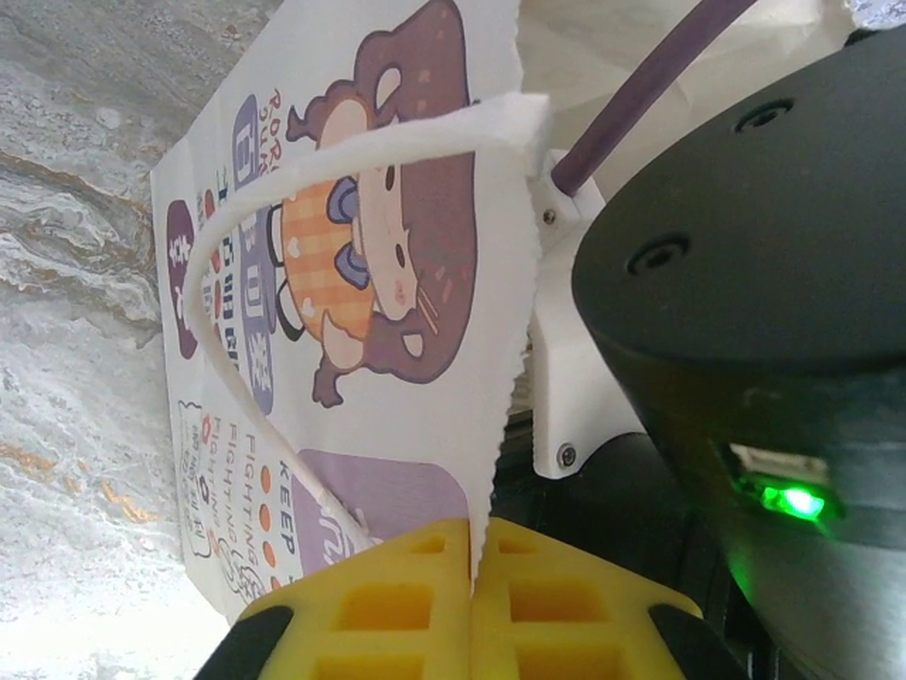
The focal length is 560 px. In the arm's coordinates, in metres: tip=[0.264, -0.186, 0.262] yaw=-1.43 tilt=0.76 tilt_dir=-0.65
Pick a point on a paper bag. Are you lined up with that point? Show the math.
Paper bag: pixel (354, 284)
Spot straight below the gripper: (390, 514)
Error right in the image: about -0.008 m
Error up in the image: about 0.048 m
Image right, in the arm's axes = (cos(yaw), sin(yaw)) = (cos(-1.43), sin(-1.43)) = (0.140, -0.990)
Image up, in the arm's axes = (-sin(yaw), cos(yaw)) = (0.990, 0.140)
Move = error right * image right + error up * image up = -0.008 * (0.140, -0.990) + 0.048 * (0.990, 0.140) = (0.046, 0.015) m
Target = tip + move = (0.264, -0.186) + (0.046, 0.015) = (0.310, -0.171) m
Length of the move = sqrt(0.046^2 + 0.015^2) = 0.048 m
Lined up (within 0.02 m)? 0.048 >= 0.02, so no
